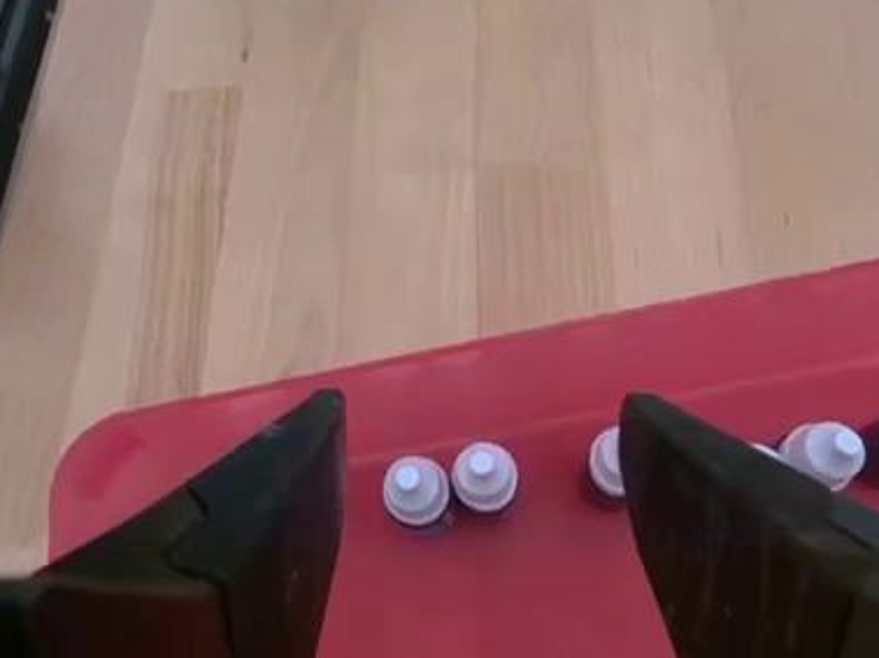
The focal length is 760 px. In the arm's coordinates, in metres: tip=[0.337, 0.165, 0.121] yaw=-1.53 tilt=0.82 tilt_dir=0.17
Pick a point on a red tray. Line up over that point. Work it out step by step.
Red tray: pixel (491, 628)
Where the gripper would land: (515, 561)
Offset right in the image ≈ -0.008 m
Offset up in the image ≈ -0.019 m
Image right, in the arm's axes = (cos(yaw), sin(yaw)) = (cos(-1.53), sin(-1.53)) = (0.041, -0.999)
Image up, in the arm's axes = (-sin(yaw), cos(yaw)) = (0.999, 0.041)
Move = offset right · image right + offset up · image up = -0.008 · (0.041, -0.999) + (-0.019) · (0.999, 0.041) = (-0.019, 0.007) m
New position = tip + move = (0.337, 0.165) + (-0.019, 0.007) = (0.318, 0.172) m
Length of the move = √((-0.019)² + 0.007²) = 0.02025 m
Lined up before moving (within 0.02 m)? 0.02025 ≥ 0.02, so no
